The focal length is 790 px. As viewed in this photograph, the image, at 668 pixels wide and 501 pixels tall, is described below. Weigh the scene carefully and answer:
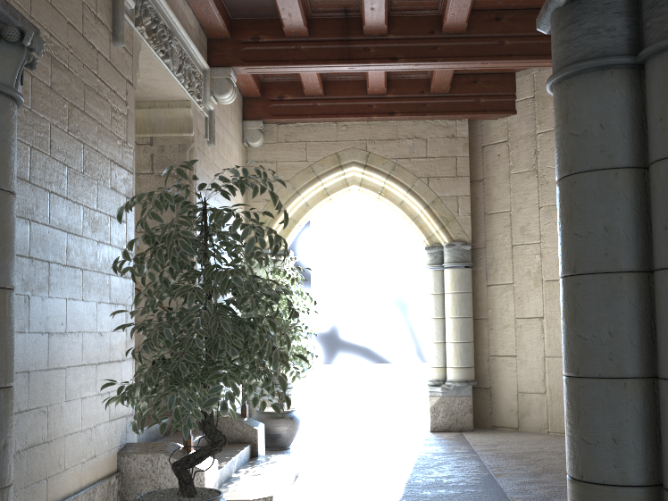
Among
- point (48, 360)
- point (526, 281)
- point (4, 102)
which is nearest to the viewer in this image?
point (4, 102)

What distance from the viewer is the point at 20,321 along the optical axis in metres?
2.84

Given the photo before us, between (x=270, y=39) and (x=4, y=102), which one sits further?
(x=270, y=39)

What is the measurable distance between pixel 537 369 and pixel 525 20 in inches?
119

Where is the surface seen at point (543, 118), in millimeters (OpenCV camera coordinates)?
(1901, -1199, 7131)

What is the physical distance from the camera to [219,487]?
4248 mm

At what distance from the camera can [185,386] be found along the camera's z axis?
2867 mm

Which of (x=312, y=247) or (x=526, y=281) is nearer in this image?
(x=526, y=281)

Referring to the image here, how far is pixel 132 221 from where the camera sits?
4.14m

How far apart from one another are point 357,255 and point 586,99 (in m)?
7.56

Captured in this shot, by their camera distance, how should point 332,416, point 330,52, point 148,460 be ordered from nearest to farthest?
point 148,460 → point 330,52 → point 332,416

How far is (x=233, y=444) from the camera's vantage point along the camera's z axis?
17.3 ft

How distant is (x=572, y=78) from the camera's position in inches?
71.2

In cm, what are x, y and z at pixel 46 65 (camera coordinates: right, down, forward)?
(-110, -71, 314)

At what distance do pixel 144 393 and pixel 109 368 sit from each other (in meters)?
0.74

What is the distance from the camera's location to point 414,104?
7.43 meters

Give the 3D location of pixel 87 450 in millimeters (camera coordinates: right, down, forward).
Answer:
(-1053, 856, 3416)

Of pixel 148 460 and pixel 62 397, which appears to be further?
pixel 148 460

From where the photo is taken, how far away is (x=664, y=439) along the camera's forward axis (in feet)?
5.31

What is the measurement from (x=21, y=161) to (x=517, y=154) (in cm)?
527

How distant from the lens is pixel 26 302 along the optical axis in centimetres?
289

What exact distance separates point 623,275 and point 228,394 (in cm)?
160

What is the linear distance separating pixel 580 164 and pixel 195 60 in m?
4.25
